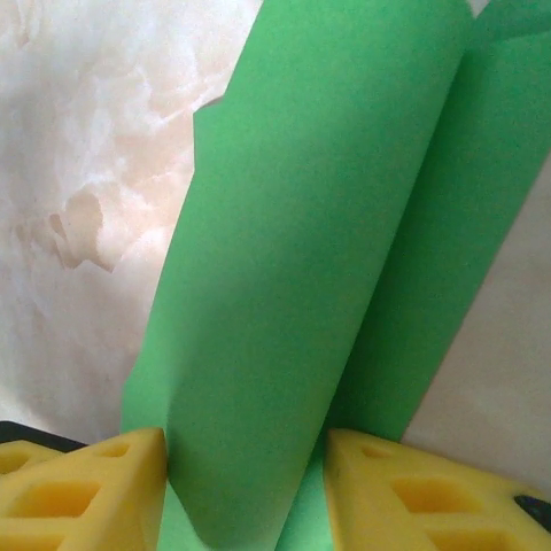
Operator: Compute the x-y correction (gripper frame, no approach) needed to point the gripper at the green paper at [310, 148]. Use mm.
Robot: It's 11 millimeters to the right and 59 millimeters up.
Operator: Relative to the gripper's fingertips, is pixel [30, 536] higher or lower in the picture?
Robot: In the picture, pixel [30, 536] appears lower than the gripper's fingertips.
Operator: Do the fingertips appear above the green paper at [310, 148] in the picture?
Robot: No.
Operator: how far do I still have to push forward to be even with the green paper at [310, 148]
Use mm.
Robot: About 11 millimeters.
